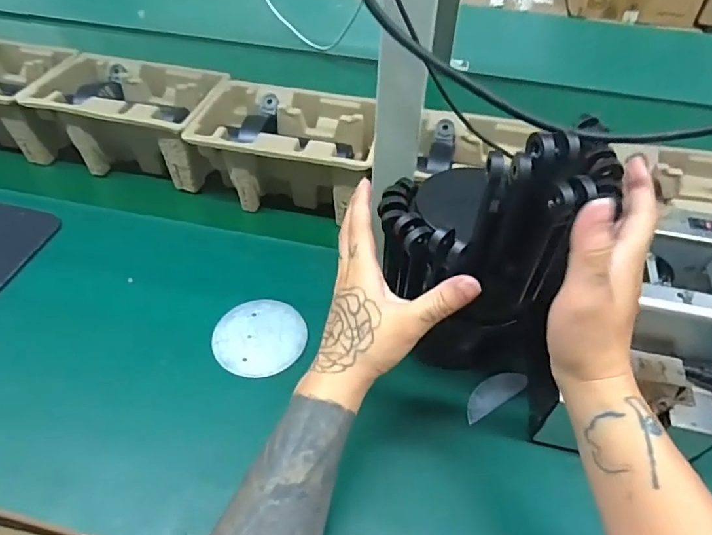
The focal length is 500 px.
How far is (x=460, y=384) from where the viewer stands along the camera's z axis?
48.9 cm

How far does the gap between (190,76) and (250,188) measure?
0.19 m

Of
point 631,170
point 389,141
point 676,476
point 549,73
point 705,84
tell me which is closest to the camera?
point 676,476

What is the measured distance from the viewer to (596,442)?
0.30 metres

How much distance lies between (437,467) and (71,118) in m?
0.60

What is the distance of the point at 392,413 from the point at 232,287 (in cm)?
23.4

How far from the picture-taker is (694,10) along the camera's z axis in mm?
1492

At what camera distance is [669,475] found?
0.27 metres

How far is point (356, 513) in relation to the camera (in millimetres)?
408

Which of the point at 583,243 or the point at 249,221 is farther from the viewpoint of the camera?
the point at 249,221

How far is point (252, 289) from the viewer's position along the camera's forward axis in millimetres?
568

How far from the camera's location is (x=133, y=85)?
68.5 centimetres

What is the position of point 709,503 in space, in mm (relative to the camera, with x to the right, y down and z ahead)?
(194, 129, 269)

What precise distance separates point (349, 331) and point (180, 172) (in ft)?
1.33

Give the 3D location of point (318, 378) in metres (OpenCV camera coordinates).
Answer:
(-0.026, 0.079, 0.352)

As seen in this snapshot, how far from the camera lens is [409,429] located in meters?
0.46

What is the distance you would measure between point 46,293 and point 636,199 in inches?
22.20

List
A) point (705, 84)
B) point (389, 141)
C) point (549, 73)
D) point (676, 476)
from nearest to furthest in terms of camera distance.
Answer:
point (676, 476) < point (389, 141) < point (705, 84) < point (549, 73)

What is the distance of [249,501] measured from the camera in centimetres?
30.5

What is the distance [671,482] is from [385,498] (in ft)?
0.72

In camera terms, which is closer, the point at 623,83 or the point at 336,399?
the point at 336,399

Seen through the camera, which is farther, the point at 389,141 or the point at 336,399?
the point at 389,141

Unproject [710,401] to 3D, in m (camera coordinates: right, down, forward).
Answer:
(0.276, 0.105, 0.385)
